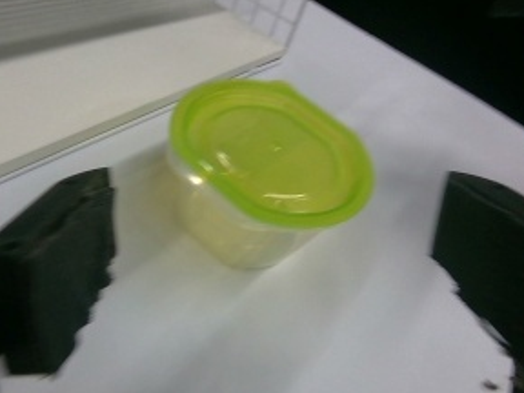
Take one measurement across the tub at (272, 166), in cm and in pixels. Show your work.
Real size ≈ 10.0 cm
Opposite edges: (182, 207), (332, 117)
Size in pixels = sqrt((332 - 182)^2 + (207 - 117)^2) = 175 px
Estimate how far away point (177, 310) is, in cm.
18.8
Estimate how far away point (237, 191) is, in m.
0.165
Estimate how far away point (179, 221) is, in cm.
22.5
